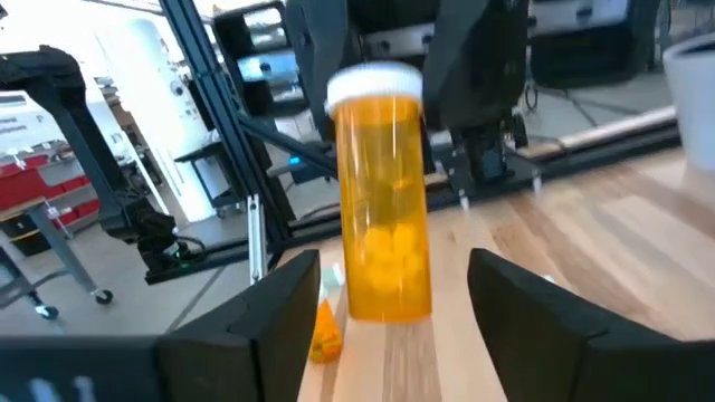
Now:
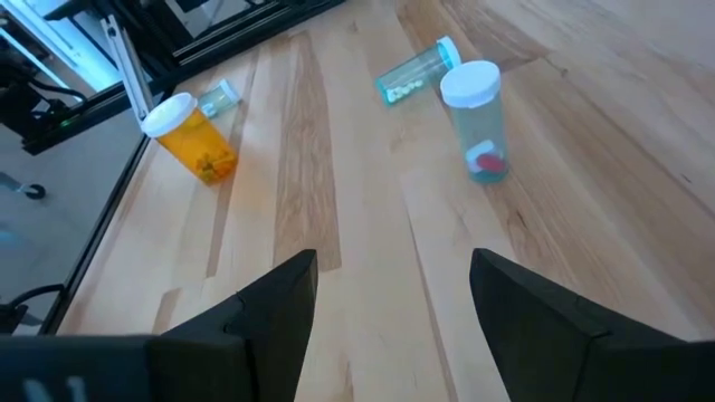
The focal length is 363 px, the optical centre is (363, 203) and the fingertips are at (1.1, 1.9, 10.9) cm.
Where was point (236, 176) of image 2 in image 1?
[340, 364]
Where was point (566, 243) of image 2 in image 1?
out of view
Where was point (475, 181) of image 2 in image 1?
out of view
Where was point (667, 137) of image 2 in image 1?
out of view
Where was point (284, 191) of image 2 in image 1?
[390, 391]
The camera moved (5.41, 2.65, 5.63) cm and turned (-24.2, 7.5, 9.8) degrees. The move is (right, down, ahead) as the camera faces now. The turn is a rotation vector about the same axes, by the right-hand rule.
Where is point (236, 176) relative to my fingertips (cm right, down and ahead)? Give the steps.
In image 1: (340, 364)
Lens distortion: small
Without the rotation = (340, 364) rotated by (24.2, -7.5, -9.8) degrees = (309, 208)
Parallax in x = 309 - 236 = 73 px
Pixels from centre = 309 - 363 = -54 px
Depth = (focal length * move right - pixels from centre * move ahead) / parallax = (363 * 5.41 - (-54) * 5.63) / 73 = (1963.83 - (-304.02)) / 73 = 2267.85 / 73 = 31.1 cm
Right of the camera = (x - centre x) * depth / focal length = (236 - 363) * 31.1 / 363 = -10.9 cm
Down from the camera = (y - centre y) * depth / focal length = (176 - 203) * 31.1 / 363 = -2.3 cm
From the fingertips = (right, down, depth) - fingertips = (-10.9, -2.3, 31.1) - (1.1, 1.9, 10.9) = (-12.0, -4.2, 20.2) cm
Between the fingers? no
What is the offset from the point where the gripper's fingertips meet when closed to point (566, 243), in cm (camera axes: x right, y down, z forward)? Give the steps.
In image 1: out of view, so can't triangulate
Depth by eye ≈ 16.3 cm
Right of the camera ≈ 9.3 cm
Down from the camera ≈ 1.9 cm
From the fingertips = (right, down, depth) - fingertips = (9.3, 1.9, 16.3) - (1.1, 1.9, 10.9) = (8.2, 0.0, 5.4) cm
Between the fingers? no
